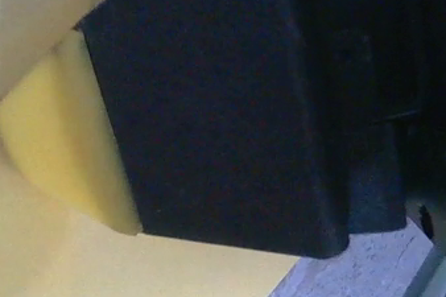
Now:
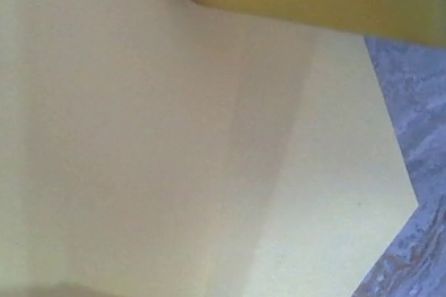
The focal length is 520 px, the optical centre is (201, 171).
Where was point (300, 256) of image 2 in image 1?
[161, 280]
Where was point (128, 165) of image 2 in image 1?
[14, 231]
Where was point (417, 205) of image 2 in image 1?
hidden
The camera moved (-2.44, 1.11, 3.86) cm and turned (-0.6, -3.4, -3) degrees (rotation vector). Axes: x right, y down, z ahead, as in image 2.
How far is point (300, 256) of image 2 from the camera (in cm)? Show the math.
Match in image 1: (161, 280)
Lens distortion: small
Without the rotation = (161, 280) rotated by (0.6, 3.4, 3) degrees = (187, 273)
Disparity in x = 187 − 300 = -113 px
Pixels from centre = 187 − 201 = -14 px
Depth = (focal length × move right − pixels from centre × move ahead) ÷ disparity = (520 × (-2.44) − (-14) × 3.86) ÷ (-113) = (-1268.8 − (-54.04)) ÷ (-113) = -1214.76 ÷ (-113) = 10.8 cm
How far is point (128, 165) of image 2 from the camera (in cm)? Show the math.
Match in image 1: (14, 231)
Lens distortion: small
Without the rotation = (14, 231) rotated by (0.6, 3.4, 3) degrees = (46, 216)
Disparity in x = 46 − 128 = -82 px
Pixels from centre = 46 − 201 = -155 px
Depth = (focal length × move right − pixels from centre × move ahead) ÷ disparity = (520 × (-2.44) − (-155) × 3.86) ÷ (-82) = (-1268.8 − (-598.3)) ÷ (-82) = -670.5 ÷ (-82) = 8.2 cm
